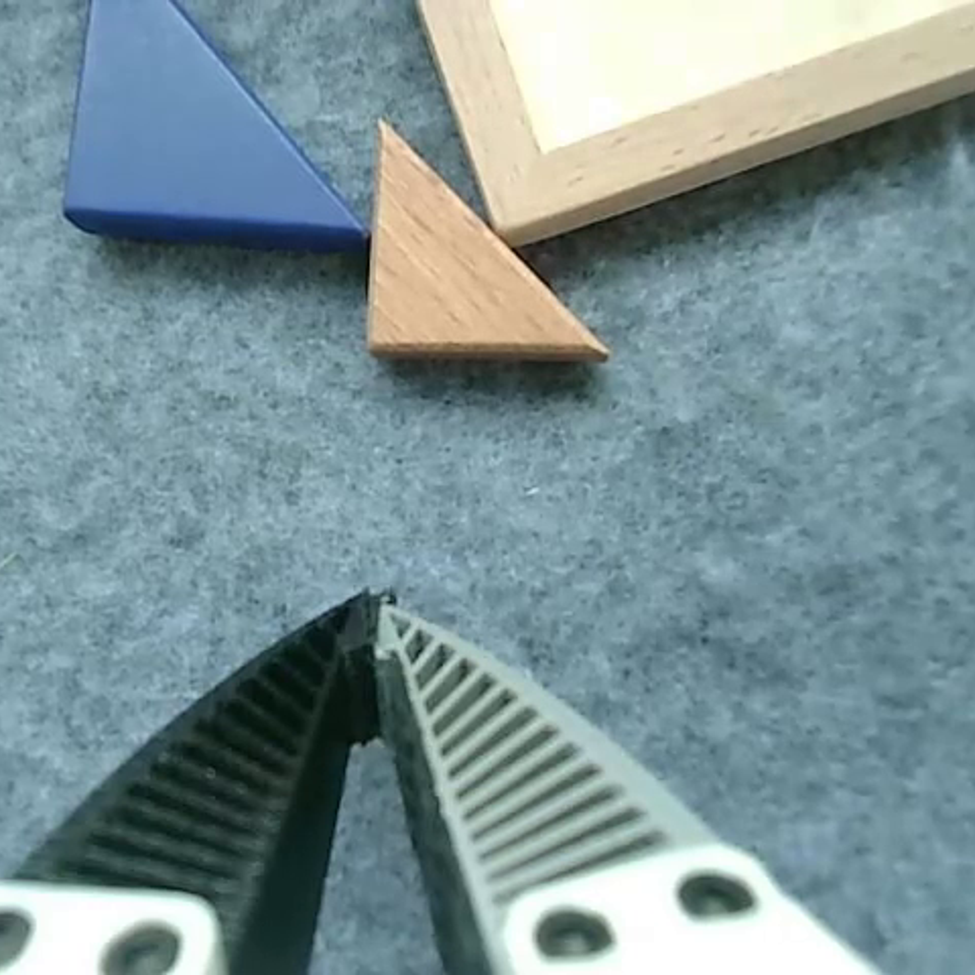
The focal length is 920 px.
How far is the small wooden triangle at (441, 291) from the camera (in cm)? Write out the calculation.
True size ≈ 2.3 cm
Opposite edges: (378, 354), (496, 238)
Size in the image = √((496 - 378)² + (354 - 238)²) = 165 px
Depth = focal length × true size / size in the image = 920 × 2.3 / 165 = 12.8 cm
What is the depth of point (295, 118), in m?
0.145
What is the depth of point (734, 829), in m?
0.127
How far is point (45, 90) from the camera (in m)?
0.151
